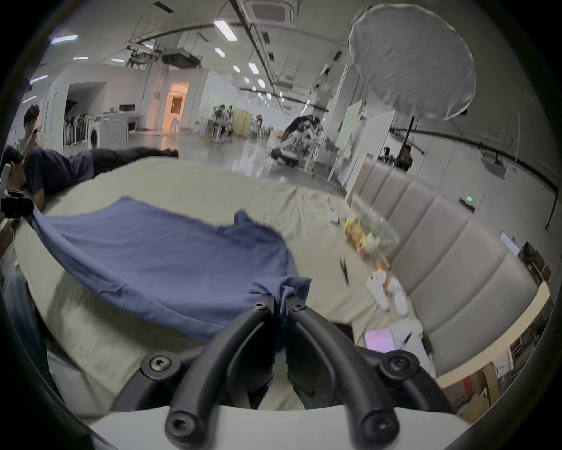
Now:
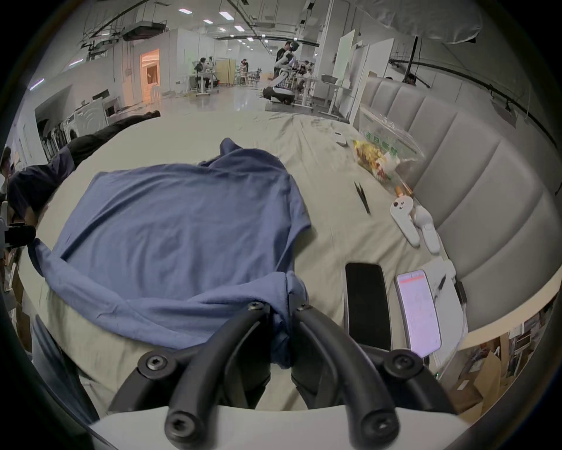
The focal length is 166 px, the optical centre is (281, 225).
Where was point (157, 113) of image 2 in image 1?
[176, 153]
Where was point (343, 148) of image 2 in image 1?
[334, 226]
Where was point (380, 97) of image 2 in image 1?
[372, 181]
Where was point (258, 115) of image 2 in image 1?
[266, 184]
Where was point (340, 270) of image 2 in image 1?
hidden
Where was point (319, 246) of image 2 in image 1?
hidden
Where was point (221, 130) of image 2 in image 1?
[233, 195]
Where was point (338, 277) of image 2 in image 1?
hidden
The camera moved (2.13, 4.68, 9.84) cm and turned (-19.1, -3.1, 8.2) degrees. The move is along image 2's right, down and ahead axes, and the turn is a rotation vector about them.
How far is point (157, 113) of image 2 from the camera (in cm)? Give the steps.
Same point in image 1: (176, 153)
Lens distortion: too large to triangulate
Estimated depth: about 95.1 cm
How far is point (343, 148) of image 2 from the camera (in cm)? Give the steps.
Same point in image 1: (334, 226)
Lens distortion: too large to triangulate
Estimated depth: about 56.0 cm
